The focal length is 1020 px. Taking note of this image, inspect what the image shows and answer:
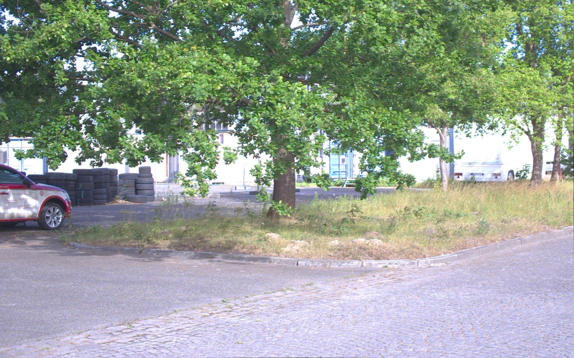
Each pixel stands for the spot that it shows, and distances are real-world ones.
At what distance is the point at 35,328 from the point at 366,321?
314 cm

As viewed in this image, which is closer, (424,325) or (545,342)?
(545,342)

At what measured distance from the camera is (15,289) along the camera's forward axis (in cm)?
1199

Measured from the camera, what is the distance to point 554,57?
3736 centimetres

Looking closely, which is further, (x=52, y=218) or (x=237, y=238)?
(x=52, y=218)

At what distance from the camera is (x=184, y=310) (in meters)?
10.5

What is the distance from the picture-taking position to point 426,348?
8347 mm

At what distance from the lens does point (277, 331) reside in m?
9.35

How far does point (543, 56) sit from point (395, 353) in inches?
1003

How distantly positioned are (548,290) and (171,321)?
4.72 metres

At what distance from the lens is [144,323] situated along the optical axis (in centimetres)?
988

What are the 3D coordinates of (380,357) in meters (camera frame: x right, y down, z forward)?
(0.75, 1.42, 8.04)

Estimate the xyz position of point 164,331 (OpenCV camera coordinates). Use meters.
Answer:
(-1.11, 1.43, 9.42)

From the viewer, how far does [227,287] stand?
12474 millimetres

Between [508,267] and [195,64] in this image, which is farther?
[508,267]

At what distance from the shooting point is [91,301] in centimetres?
1105

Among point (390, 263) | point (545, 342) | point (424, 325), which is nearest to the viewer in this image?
point (545, 342)

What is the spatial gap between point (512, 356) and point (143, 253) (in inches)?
376

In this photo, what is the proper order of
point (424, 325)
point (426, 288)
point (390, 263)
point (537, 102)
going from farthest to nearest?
point (537, 102), point (390, 263), point (426, 288), point (424, 325)

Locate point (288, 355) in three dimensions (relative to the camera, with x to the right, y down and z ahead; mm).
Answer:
(27, 1412, 8086)

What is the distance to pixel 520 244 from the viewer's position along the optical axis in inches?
727

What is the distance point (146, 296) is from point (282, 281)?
2.33 metres

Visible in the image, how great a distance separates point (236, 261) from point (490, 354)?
315 inches
